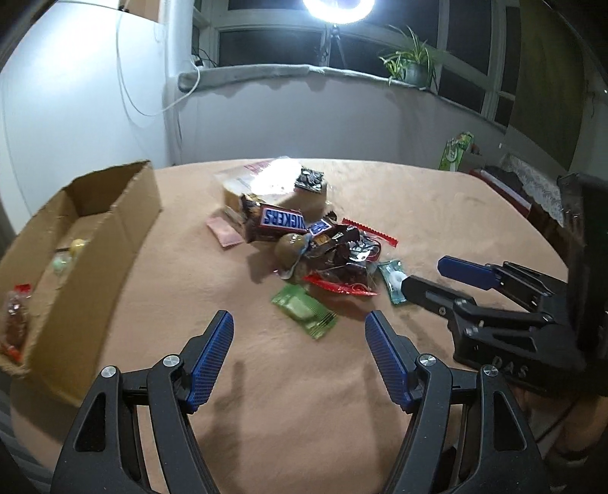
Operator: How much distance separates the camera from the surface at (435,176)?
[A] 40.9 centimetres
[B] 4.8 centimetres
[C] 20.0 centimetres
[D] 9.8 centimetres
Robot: A
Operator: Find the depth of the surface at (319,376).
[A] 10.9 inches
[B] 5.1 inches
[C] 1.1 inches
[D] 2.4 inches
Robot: B
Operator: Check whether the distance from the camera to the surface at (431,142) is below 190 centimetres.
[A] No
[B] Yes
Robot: B
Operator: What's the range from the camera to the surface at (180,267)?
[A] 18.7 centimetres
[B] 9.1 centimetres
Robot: A
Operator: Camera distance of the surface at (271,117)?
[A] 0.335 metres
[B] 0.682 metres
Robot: B
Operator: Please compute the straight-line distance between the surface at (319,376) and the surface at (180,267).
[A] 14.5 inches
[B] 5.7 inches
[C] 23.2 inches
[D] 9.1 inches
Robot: B
